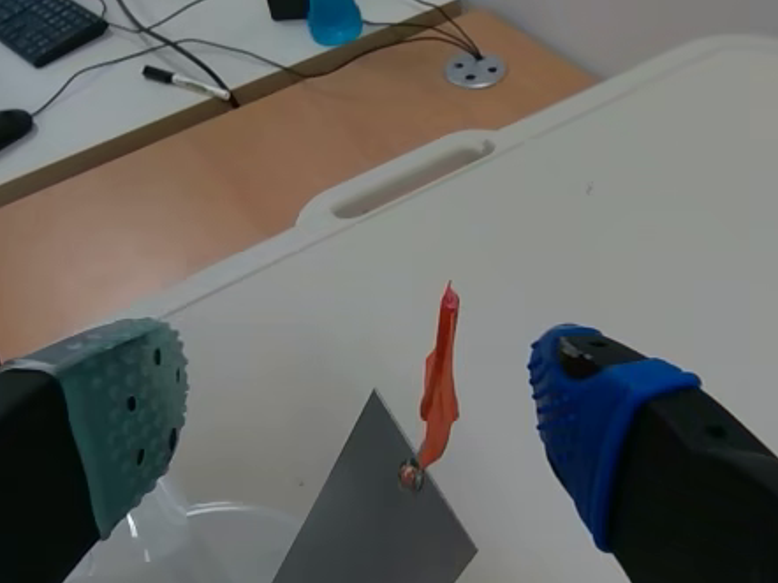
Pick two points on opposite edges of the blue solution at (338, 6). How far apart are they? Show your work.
Actual size ≈ 5.6 cm
Endpoints: (310, 6), (356, 6)
Size in the image = 356 − 310 = 46 px
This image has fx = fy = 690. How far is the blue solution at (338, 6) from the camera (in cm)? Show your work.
Distance from the camera = focal length × actual size / size in the image = 690 × 5.6 / 46 = 84.0 cm
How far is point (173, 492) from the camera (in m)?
0.280
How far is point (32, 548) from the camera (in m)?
0.097
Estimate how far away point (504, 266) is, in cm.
34.2
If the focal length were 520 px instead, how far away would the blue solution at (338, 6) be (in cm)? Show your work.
Distance from the camera = focal length × actual size / size in the image = 520 × 5.6 / 46 = 63.3 cm
